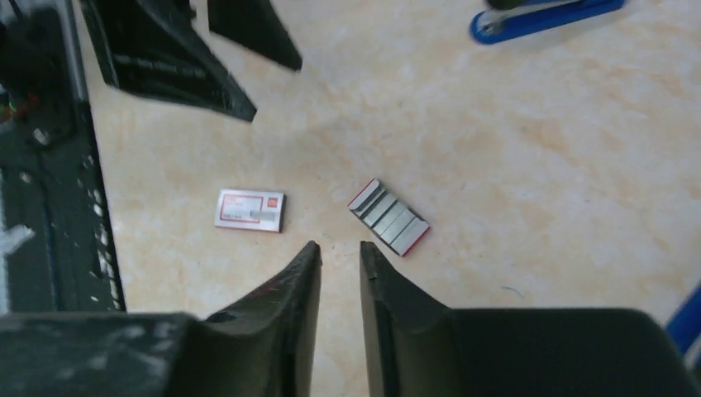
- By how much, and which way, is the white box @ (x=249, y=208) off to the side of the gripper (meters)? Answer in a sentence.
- Measured left/right from the fingertips, the white box @ (x=249, y=208) sits 0.097 m to the left.
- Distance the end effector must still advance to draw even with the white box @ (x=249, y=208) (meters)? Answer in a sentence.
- Measured along the approach axis, the fingertips are short of the white box @ (x=249, y=208) by 0.143 m.
